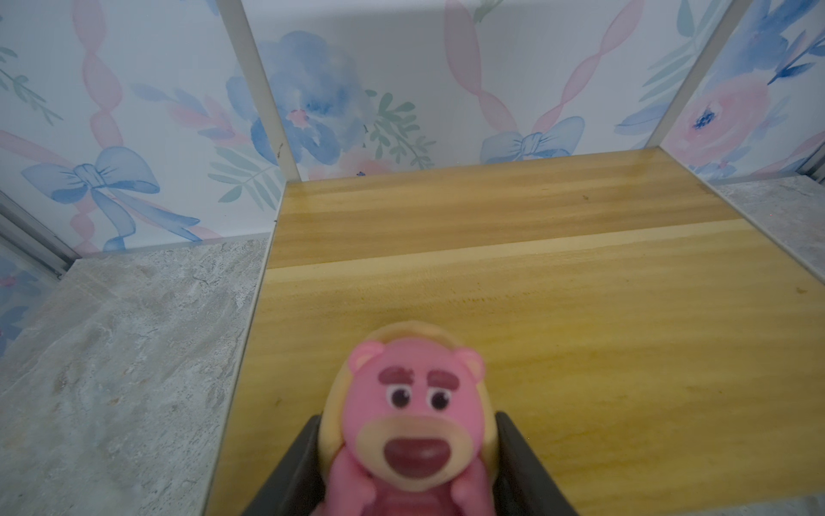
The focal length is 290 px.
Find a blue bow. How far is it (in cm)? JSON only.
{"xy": [505, 147], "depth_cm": 40.0}
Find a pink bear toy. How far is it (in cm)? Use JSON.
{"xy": [414, 459], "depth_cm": 6.3}
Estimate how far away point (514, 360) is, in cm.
12.8
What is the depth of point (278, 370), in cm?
12.9
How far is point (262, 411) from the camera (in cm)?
11.8
